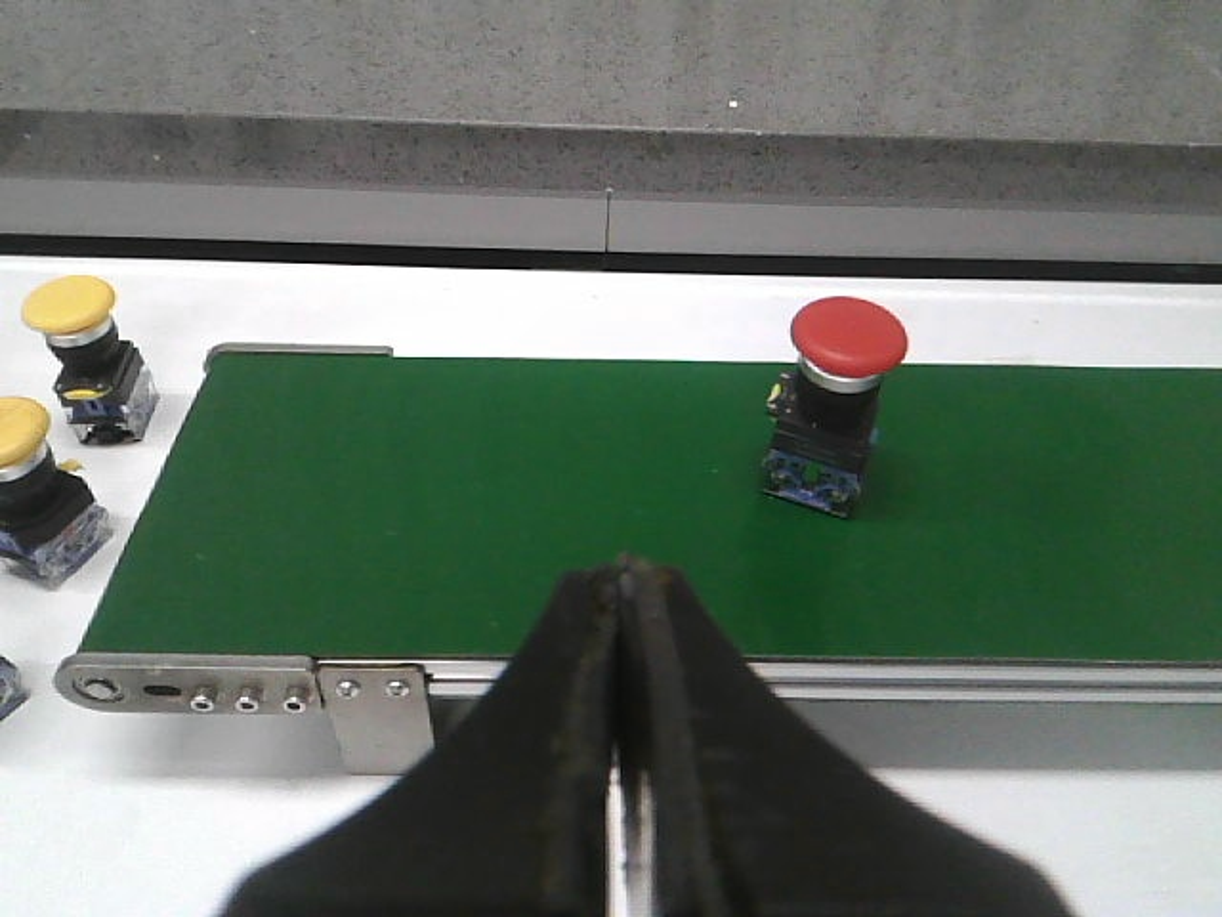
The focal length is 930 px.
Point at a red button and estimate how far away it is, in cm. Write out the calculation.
Pixel: (846, 335)
Edges: (793, 337), (905, 337)
Apparent size = 905 - 793 = 112 px
Actual size ≈ 3.8 cm
Distance = focal length * actual size / apparent size = 930 * 3.8 / 112 = 31.6 cm
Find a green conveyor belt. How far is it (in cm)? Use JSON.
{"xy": [358, 507], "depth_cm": 34.5}
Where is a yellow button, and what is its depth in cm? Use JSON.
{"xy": [73, 304], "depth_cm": 41.5}
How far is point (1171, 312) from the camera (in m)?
0.561
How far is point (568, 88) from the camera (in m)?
0.540
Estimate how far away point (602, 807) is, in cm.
8.0
